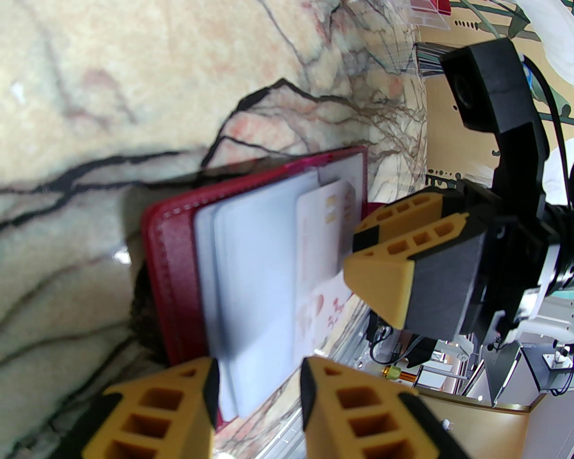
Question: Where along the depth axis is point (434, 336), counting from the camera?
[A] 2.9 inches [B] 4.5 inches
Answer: B

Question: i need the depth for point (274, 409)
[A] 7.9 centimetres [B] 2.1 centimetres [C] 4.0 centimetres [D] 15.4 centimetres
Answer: D

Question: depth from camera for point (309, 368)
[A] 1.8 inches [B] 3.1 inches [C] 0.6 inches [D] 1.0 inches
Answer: B

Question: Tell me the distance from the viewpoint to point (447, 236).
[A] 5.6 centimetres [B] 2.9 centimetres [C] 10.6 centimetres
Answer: C

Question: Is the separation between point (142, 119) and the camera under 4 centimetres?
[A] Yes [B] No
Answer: B

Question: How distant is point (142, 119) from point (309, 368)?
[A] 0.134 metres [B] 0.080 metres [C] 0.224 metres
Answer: B

